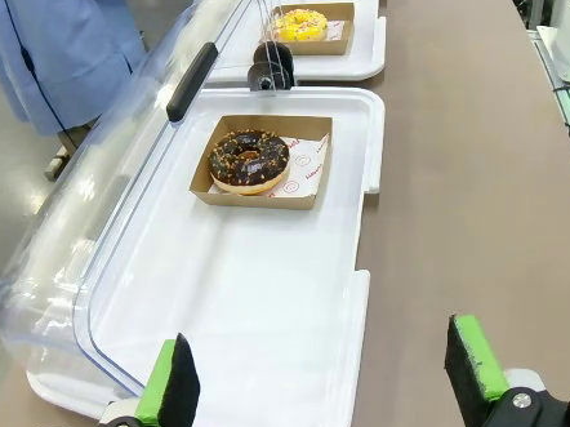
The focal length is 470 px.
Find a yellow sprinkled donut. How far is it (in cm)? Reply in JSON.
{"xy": [299, 23], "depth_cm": 72.8}
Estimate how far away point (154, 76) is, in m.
0.372
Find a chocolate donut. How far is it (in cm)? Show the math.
Pixel: (249, 158)
Edge pixels: (208, 158), (288, 158)
Apparent size = 288 - 208 = 80 px
Actual size ≈ 9.2 cm
Depth = focal length * actual size / apparent size = 470 * 9.2 / 80 = 54.0 cm
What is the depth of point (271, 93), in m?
0.613
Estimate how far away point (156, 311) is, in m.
0.439
